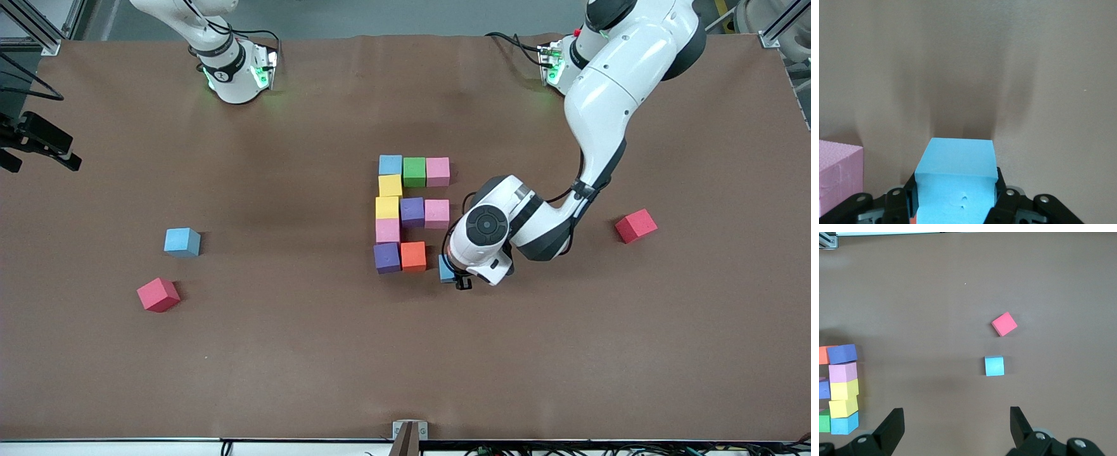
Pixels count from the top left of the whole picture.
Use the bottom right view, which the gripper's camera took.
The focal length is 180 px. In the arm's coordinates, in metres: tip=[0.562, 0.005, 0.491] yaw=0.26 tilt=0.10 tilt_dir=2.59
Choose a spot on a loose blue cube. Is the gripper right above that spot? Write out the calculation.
Loose blue cube: pixel (994, 366)
Where the gripper would land: (974, 355)
Error right in the picture ≈ 0.069 m
Error up in the picture ≈ -0.033 m
Picture right, in the arm's axes = (cos(yaw), sin(yaw)) = (cos(0.26), sin(0.26)) = (0.966, 0.257)
Picture up, in the arm's axes = (-sin(yaw), cos(yaw)) = (-0.257, 0.966)
Move = error right × picture right + error up × picture up = 0.069 × (0.966, 0.257) + (-0.033) × (-0.257, 0.966) = (0.075, -0.014) m
New position = tip + move = (0.562, 0.005) + (0.075, -0.014) = (0.637, -0.009) m
Length of the move = √(0.075² + (-0.014)²) = 0.076 m
Lined up (within 0.02 m)? 0.076 ≥ 0.02, so no
